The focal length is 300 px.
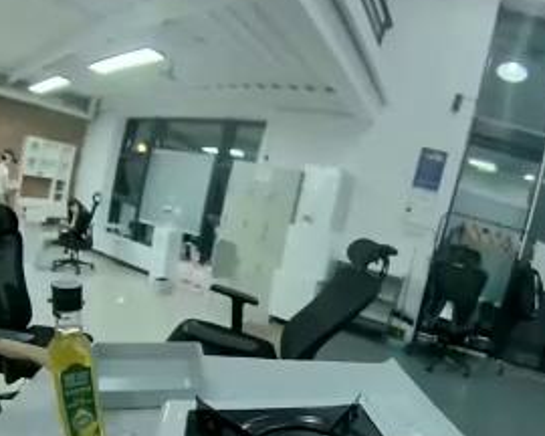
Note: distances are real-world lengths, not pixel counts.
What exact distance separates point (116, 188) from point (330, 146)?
4203mm

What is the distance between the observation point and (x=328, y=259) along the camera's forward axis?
3067mm

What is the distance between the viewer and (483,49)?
288.5cm

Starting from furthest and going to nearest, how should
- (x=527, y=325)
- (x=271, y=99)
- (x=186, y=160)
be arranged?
(x=186, y=160)
(x=271, y=99)
(x=527, y=325)

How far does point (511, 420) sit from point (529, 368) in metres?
1.428

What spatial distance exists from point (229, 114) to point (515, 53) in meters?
3.822

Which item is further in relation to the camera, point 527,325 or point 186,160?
point 186,160

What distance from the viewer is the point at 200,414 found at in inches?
11.63

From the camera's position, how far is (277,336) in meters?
2.894

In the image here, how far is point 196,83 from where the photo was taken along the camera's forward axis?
4.613 metres

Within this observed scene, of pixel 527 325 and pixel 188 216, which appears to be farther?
pixel 188 216

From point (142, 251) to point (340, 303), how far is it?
4.531 meters

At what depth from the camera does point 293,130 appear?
12.664 ft

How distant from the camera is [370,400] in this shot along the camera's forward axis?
1.540ft

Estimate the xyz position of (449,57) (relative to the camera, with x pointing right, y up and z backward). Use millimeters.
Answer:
(1825, 1969, -3065)

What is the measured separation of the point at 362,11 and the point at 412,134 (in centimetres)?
142.8

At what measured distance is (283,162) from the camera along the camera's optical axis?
3.859 metres

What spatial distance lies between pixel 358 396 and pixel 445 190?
298.1 centimetres

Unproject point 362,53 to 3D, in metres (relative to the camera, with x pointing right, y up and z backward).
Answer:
(0.684, 1.483, -2.602)

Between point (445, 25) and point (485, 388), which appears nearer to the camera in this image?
point (485, 388)

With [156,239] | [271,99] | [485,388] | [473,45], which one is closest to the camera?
[485,388]

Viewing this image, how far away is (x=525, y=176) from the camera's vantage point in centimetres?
262.2

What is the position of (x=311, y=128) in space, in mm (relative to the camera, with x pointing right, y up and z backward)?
(426, 1076, -3742)
